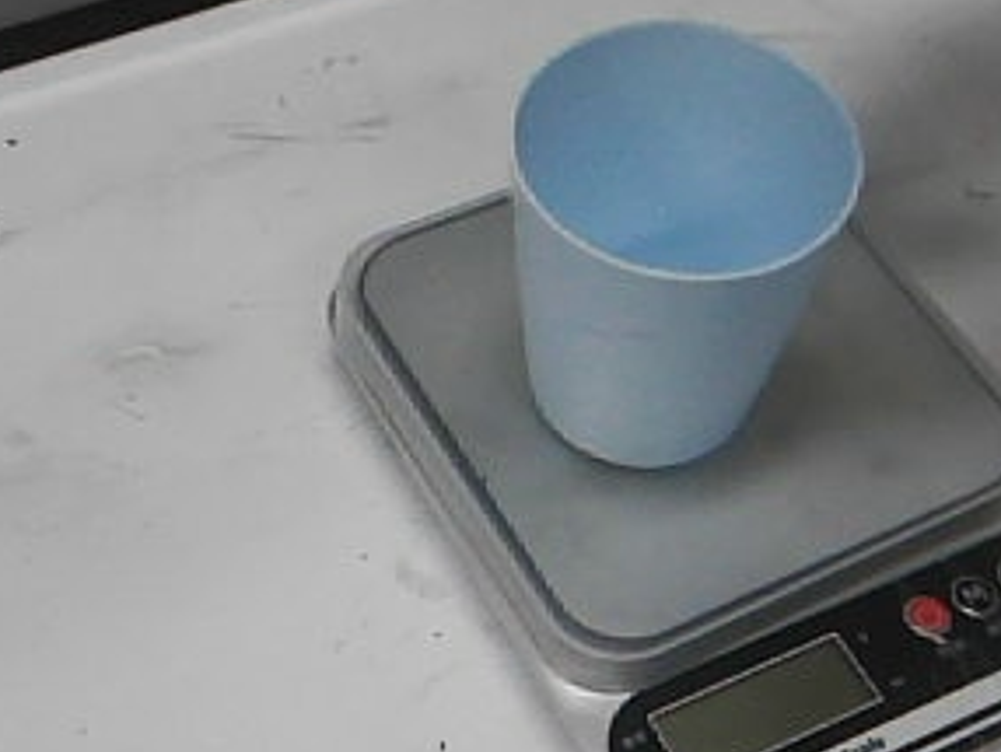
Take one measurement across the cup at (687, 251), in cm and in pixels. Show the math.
Actual size ≈ 9.9 cm
Opposite edges: (687, 22), (687, 459)
Size in the image = 459 - 22 = 437 px
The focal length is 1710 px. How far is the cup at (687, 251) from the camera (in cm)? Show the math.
Distance from the camera = focal length · actual size / size in the image = 1710 · 9.9 / 437 = 38.7 cm
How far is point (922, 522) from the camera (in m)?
0.423
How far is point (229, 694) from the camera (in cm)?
42.6
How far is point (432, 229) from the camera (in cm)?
46.2
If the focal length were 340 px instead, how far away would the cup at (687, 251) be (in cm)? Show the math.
Distance from the camera = focal length · actual size / size in the image = 340 · 9.9 / 437 = 7.7 cm
